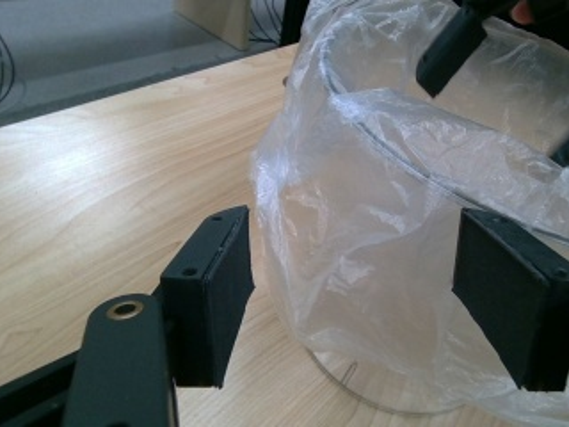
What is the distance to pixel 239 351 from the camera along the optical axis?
8.83 inches

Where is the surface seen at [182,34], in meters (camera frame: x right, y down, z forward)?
(-0.508, -0.899, 1.988)

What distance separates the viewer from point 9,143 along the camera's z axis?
12.68 inches

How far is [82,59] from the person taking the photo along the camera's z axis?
5.496 feet

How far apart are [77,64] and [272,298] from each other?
174.7 cm

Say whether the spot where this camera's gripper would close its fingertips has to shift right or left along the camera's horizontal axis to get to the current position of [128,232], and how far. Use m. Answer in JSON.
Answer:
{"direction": "left", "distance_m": 0.126}

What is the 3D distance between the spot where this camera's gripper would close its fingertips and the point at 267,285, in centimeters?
15.3

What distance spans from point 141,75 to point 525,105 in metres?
1.700

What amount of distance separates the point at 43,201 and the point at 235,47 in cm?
189.0

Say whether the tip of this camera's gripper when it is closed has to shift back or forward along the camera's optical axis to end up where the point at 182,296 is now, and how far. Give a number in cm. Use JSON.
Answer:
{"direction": "back", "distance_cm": 4.0}

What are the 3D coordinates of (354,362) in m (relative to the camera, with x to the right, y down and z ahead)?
(0.042, 0.088, 0.226)

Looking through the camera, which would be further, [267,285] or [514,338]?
[267,285]

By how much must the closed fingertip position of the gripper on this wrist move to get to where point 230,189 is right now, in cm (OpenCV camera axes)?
(-6.3, -2.7, 20.4)

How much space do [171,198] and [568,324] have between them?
0.907 ft

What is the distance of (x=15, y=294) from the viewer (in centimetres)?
23.4

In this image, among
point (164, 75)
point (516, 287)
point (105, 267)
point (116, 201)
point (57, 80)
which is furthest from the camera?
point (164, 75)

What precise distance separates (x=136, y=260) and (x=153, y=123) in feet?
0.509

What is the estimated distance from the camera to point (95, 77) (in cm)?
159.8

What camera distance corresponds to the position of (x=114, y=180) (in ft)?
1.008

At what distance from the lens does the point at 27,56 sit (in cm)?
163.2

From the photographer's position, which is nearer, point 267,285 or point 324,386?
point 324,386

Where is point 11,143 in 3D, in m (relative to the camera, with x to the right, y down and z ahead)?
(-0.213, -0.055, 0.322)

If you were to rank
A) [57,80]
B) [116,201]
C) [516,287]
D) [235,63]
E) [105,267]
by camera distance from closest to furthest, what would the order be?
[516,287], [105,267], [116,201], [235,63], [57,80]

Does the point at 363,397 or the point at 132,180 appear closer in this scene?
the point at 363,397

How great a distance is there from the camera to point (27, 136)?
330 mm

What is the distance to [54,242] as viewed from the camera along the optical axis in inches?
10.31

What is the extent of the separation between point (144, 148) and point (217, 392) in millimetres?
215
